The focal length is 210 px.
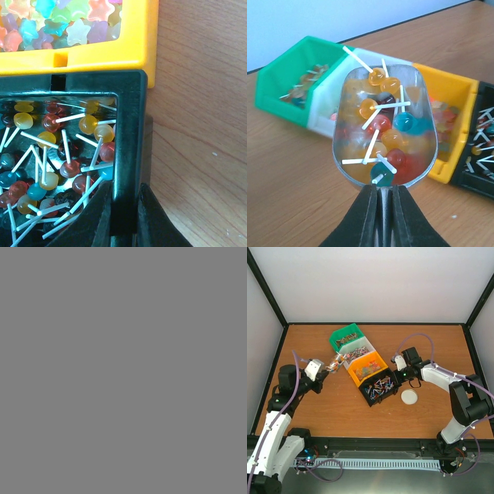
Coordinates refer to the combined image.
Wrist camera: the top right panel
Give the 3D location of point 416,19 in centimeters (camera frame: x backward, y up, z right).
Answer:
(-66.1, 34.0, 14.9)

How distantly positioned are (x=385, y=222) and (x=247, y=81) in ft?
1.691

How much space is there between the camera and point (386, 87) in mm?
138

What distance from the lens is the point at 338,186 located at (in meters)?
0.315

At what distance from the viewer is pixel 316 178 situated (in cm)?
32.5

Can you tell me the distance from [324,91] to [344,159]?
10.43 inches

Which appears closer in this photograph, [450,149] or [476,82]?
[450,149]

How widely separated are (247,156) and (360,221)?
35.9 centimetres

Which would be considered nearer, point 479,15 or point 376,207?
point 376,207

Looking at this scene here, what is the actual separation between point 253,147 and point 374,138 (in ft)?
1.057

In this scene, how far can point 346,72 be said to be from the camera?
0.403 metres

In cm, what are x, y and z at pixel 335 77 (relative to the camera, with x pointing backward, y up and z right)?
(-37.7, 8.2, -6.3)

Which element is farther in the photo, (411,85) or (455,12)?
(455,12)

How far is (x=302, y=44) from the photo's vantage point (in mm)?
463

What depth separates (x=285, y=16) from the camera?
493 mm

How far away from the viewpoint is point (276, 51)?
540 mm

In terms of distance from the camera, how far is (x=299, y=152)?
358mm

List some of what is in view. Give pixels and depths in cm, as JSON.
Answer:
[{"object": "metal scoop", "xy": [420, 87], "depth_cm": 13.5}, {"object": "green bin", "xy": [274, 87], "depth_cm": 42.8}]
